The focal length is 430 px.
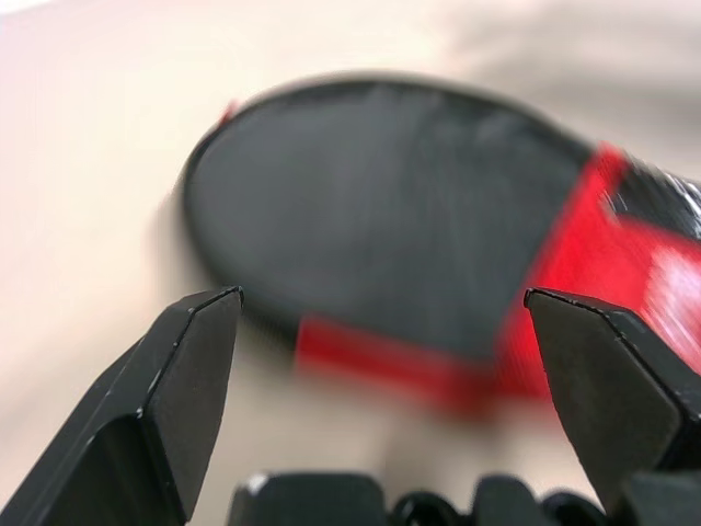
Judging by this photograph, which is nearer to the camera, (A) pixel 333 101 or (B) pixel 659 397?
(B) pixel 659 397

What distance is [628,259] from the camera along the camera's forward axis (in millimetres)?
142

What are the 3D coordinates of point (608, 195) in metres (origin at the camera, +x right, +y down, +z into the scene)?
(0.099, -0.027, 0.165)

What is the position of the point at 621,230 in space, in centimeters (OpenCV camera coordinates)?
(9.6, -1.2, 15.1)

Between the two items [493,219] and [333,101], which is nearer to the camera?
[493,219]

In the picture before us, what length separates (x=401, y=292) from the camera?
0.152 meters

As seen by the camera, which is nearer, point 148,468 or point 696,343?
point 148,468

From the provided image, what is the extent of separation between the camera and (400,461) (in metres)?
0.113

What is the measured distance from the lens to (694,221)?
16.2cm

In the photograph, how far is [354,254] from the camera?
16.5 centimetres

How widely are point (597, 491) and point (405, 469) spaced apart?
1.93 inches

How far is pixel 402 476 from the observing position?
0.111m

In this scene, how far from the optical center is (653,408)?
63 mm

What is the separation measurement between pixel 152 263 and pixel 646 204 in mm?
191

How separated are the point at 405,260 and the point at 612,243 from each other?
0.071 meters

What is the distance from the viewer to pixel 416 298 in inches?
5.88

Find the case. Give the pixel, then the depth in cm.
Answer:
[383,208], 18.5 cm

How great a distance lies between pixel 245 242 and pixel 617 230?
0.136 metres
